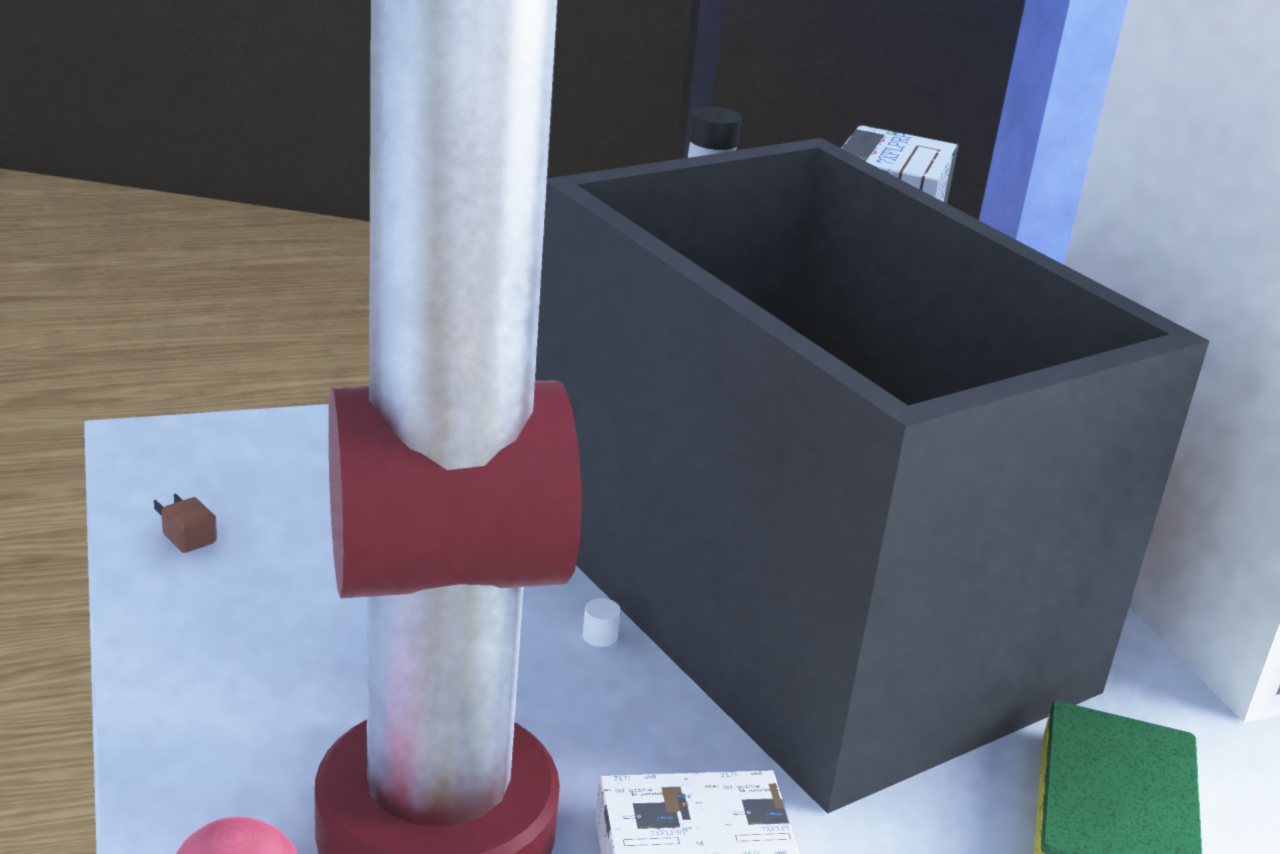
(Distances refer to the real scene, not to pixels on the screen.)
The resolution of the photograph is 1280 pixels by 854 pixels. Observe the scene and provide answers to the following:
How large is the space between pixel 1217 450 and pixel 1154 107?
0.20m

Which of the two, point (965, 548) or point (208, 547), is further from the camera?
point (208, 547)

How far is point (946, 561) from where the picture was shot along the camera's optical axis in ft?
2.40

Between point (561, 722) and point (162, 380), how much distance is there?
224.5 cm

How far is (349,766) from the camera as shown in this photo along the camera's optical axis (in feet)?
2.38

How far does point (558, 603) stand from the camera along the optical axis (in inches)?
35.69

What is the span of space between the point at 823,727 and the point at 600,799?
0.11 m

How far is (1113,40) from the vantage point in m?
1.82

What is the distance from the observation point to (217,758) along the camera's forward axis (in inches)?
30.36

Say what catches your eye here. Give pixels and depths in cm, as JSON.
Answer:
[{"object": "charger", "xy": [187, 523], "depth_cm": 90.7}]

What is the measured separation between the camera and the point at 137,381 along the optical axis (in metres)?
2.88

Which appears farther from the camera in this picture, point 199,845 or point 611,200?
point 611,200

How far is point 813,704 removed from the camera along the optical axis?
0.77 metres

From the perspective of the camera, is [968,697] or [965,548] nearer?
[965,548]

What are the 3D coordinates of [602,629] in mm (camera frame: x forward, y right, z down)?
(869, -21, 111)

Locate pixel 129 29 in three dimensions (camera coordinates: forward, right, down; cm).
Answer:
(346.7, -111.9, -87.1)

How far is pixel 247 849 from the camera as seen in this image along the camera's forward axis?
2.125 feet

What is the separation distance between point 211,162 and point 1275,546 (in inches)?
123.02
